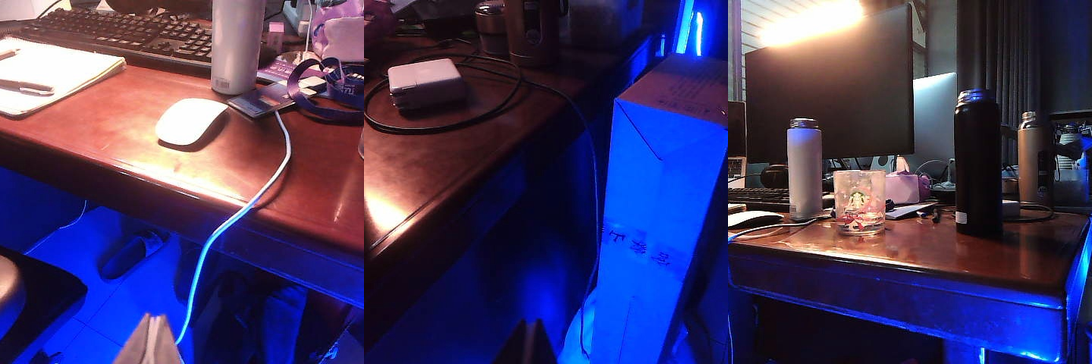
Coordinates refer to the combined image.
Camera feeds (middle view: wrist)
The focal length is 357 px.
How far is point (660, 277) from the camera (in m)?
0.443
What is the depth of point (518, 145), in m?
0.349
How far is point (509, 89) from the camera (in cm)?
44.6
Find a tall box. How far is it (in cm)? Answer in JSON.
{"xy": [677, 211], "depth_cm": 37.9}
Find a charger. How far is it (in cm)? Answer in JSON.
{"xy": [425, 83], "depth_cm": 39.9}
